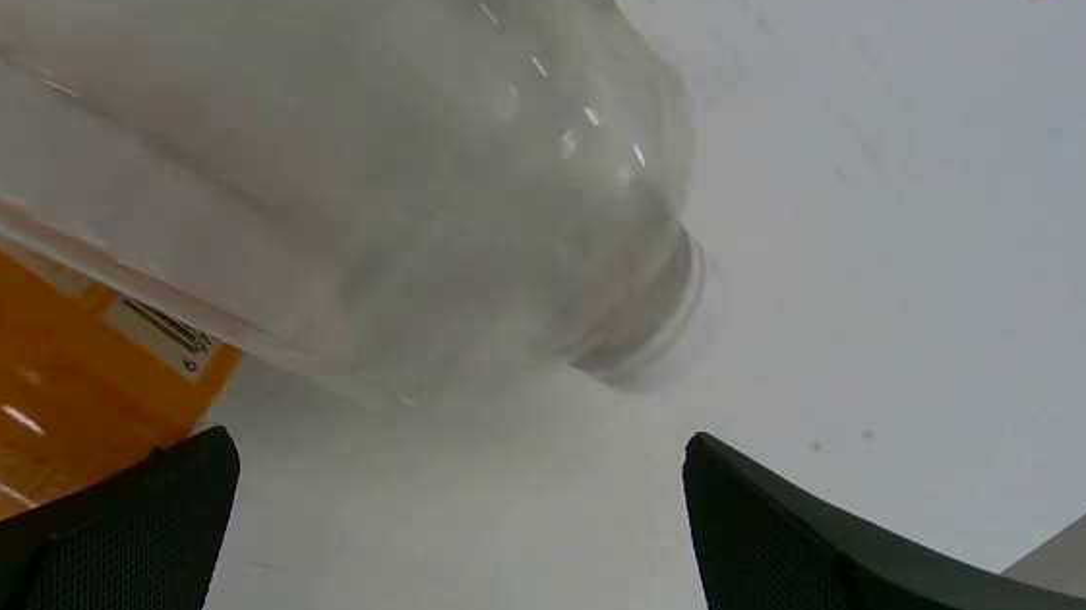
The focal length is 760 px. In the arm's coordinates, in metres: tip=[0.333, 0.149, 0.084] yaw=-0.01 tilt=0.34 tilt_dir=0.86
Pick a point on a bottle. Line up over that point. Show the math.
Bottle: at (337, 121)
Spot straight below the gripper: (409, 265)
Gap right in the picture ≈ -0.014 m
Gap up in the picture ≈ 0.041 m
Picture right, in the arm's axes = (cos(yaw), sin(yaw)) = (cos(-0.01), sin(-0.01)) = (1.000, -0.010)
Picture up, in the arm's axes = (-sin(yaw), cos(yaw)) = (0.010, 1.000)
Move = gap right × picture right + gap up × picture up = -0.014 × (1.000, -0.010) + 0.041 × (0.010, 1.000) = (-0.014, 0.041) m
New position = tip + move = (0.333, 0.149) + (-0.014, 0.041) = (0.319, 0.190) m
Distance to move = √((-0.014)² + 0.041²) = 0.043 m
Lined up before the move (within 0.02 m)? 0.043 ≥ 0.02, so no
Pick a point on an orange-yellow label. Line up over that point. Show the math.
Orange-yellow label: at (28, 382)
Spot straight below the gripper: (409, 265)
Gap right in the picture ≈ -0.073 m
Gap up in the picture ≈ 0.021 m (measured in the arm's xy plane; from this camera angle, the point appears below the landing spot)
Picture right, in the arm's axes = (cos(yaw), sin(yaw)) = (cos(-0.01), sin(-0.01)) = (1.000, -0.010)
Picture up, in the arm's axes = (-sin(yaw), cos(yaw)) = (0.010, 1.000)
Move = gap right × picture right + gap up × picture up = -0.073 × (1.000, -0.010) + 0.021 × (0.010, 1.000) = (-0.073, 0.022) m
New position = tip + move = (0.333, 0.149) + (-0.073, 0.022) = (0.260, 0.171) m
Distance to move = √((-0.073)² + 0.022²) = 0.076 m
Lined up before the move (within 0.02 m)? 0.076 ≥ 0.02, so no
